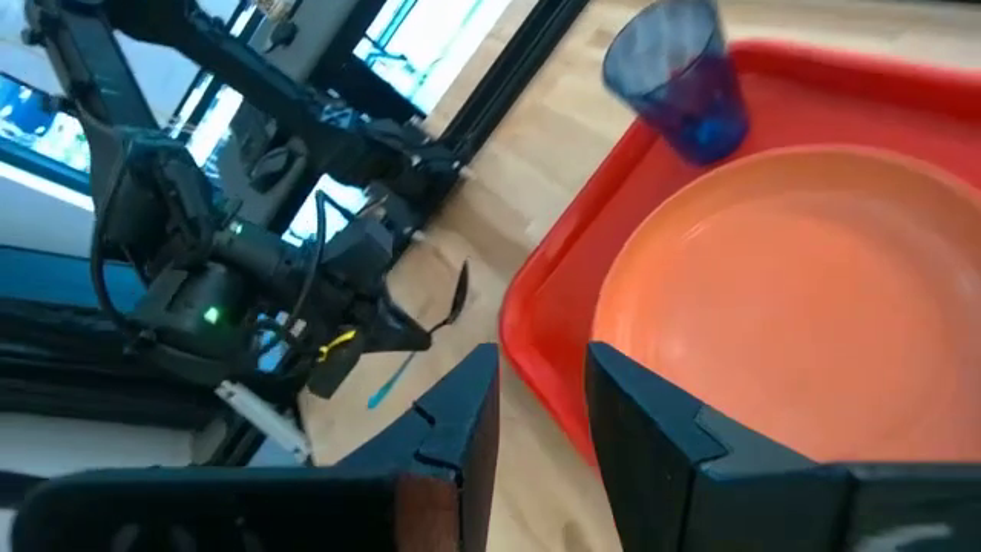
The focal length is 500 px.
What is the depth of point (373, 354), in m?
0.654
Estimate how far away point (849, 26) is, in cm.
39.5
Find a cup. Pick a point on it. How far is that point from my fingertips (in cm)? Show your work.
Where the fingertips would meet: pixel (547, 361), depth: about 10.9 cm
Cup: pixel (672, 55), depth: about 39.6 cm
Ahead = object depth - fingertip depth = 39.6 - 10.9 = 28.7 cm
Right of the fingertips: about 12.7 cm
Down from the fingertips: about -19.5 cm
Distance = sqrt(ahead^2 + right^2 + down^2) = sqrt(28.7^2 + 12.7^2 + (-19.5)^2) = 36.9 cm
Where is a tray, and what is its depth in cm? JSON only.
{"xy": [825, 97], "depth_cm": 38.5}
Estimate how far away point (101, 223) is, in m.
0.355
